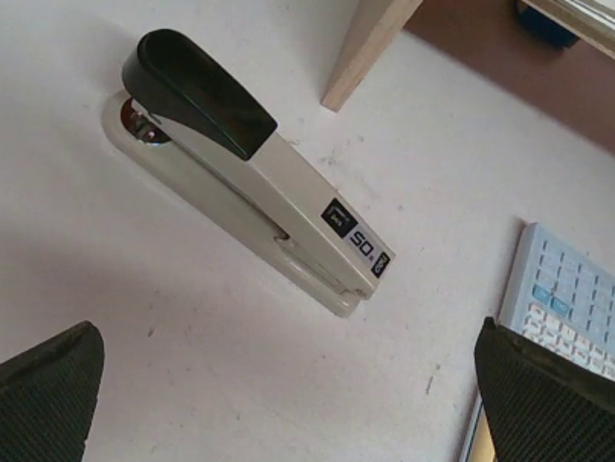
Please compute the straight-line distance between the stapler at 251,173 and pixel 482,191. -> ~6.8 inches
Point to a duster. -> I don't see any duster in this image.
